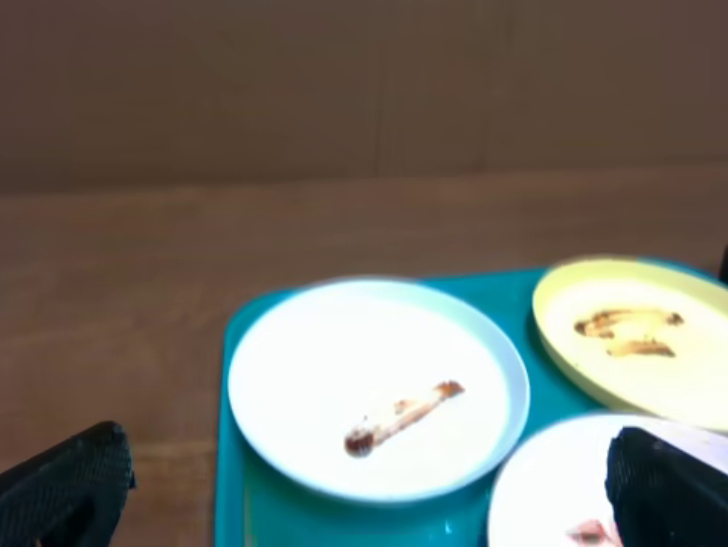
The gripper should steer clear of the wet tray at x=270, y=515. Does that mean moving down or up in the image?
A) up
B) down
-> A
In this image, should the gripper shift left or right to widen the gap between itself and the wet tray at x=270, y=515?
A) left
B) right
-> B
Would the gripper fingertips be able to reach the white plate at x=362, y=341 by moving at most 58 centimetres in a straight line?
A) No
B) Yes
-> B
